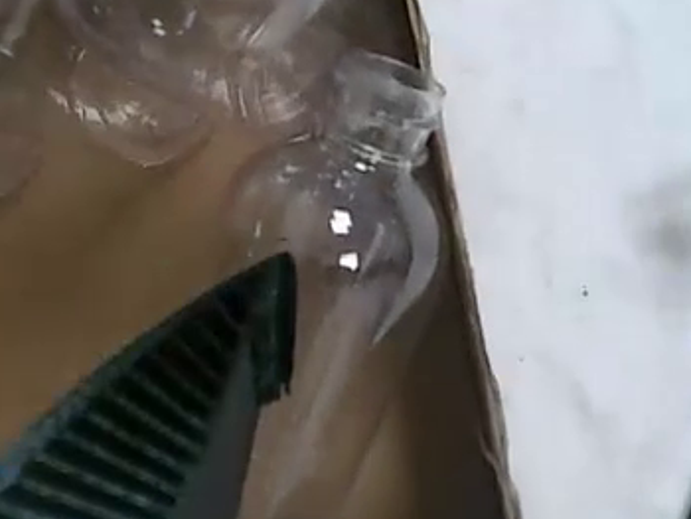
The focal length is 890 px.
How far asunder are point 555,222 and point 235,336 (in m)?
0.101

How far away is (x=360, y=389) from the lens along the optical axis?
204 millimetres

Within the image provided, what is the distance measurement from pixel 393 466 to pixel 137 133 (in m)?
0.098

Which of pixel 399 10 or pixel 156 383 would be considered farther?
pixel 399 10

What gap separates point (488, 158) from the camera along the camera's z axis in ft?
0.665

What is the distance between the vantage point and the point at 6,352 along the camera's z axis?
0.221 meters

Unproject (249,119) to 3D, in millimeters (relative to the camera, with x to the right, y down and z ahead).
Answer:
(-23, -34, 213)

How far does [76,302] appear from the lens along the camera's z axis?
0.717 ft

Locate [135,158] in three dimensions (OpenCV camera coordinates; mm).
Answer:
(-51, -25, 217)

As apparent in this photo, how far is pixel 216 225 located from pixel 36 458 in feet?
0.403

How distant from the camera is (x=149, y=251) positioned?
0.709ft

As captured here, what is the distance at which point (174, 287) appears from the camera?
0.703 ft

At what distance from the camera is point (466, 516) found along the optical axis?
0.648 ft

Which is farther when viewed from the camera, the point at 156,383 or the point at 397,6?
the point at 397,6

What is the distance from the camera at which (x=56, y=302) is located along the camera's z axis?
219 millimetres

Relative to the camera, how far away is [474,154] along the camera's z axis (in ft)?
0.667

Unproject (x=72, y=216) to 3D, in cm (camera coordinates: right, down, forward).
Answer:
(-6.7, -1.1, 22.0)

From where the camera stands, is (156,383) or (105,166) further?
(105,166)

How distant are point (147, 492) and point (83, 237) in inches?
5.31

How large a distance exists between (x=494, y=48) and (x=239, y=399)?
12.0 cm

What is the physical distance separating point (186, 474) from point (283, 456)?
0.111 metres
